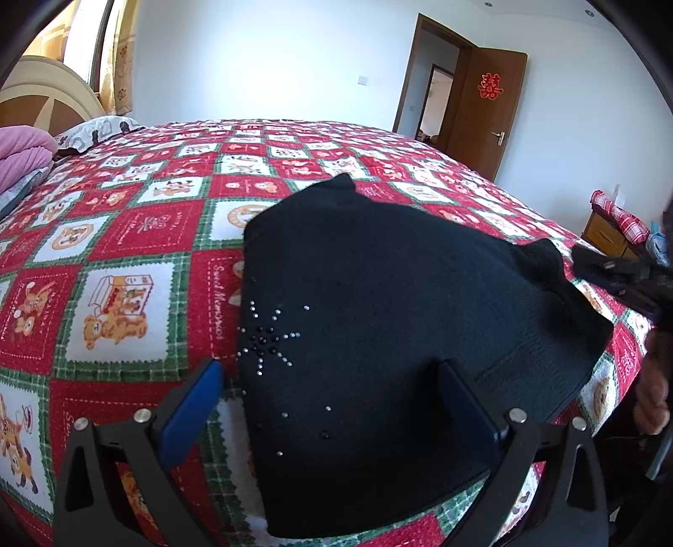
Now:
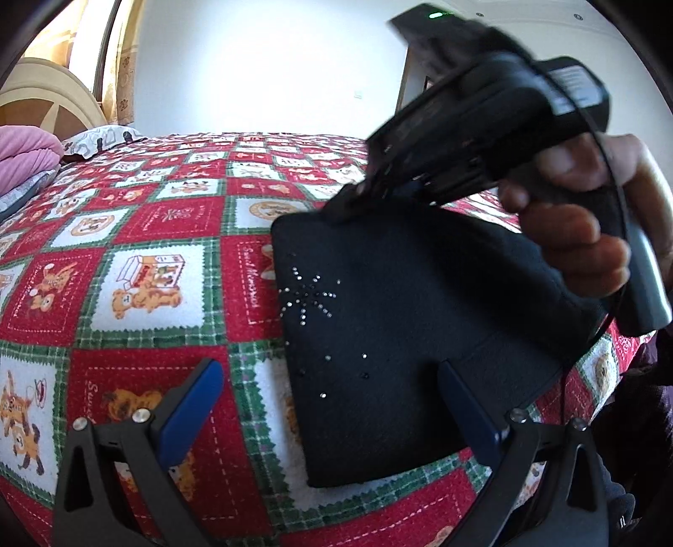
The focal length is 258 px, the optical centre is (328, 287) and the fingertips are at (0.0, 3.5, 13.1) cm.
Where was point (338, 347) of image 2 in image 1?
[300, 400]
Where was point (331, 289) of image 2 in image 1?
[295, 327]
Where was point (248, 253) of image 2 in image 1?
[218, 273]
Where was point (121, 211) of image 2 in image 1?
[101, 218]
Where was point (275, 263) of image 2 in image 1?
[242, 287]
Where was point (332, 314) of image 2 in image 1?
[294, 362]
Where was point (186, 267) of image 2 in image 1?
[153, 290]
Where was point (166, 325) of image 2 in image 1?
[132, 358]
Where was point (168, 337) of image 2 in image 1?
[134, 371]
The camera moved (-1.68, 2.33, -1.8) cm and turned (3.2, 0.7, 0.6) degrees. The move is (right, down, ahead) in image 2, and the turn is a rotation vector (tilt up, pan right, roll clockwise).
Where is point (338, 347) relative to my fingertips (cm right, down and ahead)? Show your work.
Match in image 1: (300, 400)
Lens distortion: too large to triangulate
Depth by eye ≈ 11.1 cm
Right of the camera = (x - centre x) × depth / focal length = (338 - 328) × 11.1 / 258 = 0.4 cm
Down from the camera = (y - centre y) × depth / focal length = (347 - 287) × 11.1 / 258 = 2.6 cm
Offset = (right, down, depth) - fingertips = (0.4, 2.6, 11.1) - (0.0, 3.5, 13.1) = (0.4, -0.9, -2.0) cm
Between the fingers? maybe
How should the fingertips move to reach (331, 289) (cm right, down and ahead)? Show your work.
Match in image 1: (295, 327)
Lens distortion: small
Corrected for the turn = (295, 327) rotated by (-3.2, -0.7, -0.6) degrees = (292, 342)
Shift in y = 342 - 289 = 53 px
Pixels from centre = 342 - 287 = 55 px
Depth = (focal length × move down - pixels from centre × move ahead) / shift = (258 × 2.33 - 55 × (-1.8)) / 53 = (601.14 - (-99)) / 53 = 700.14 / 53 = 13.2 cm
Right of the camera = (x - centre x) × depth / focal length = (331 - 328) × 13.2 / 258 = 0.2 cm
Down from the camera = (y - centre y) × depth / focal length = (289 - 287) × 13.2 / 258 = 0.1 cm
Offset = (right, down, depth) - fingertips = (0.2, 0.1, 13.2) - (0.0, 3.5, 13.1) = (0.2, -3.4, 0.1) cm
Between the fingers? no
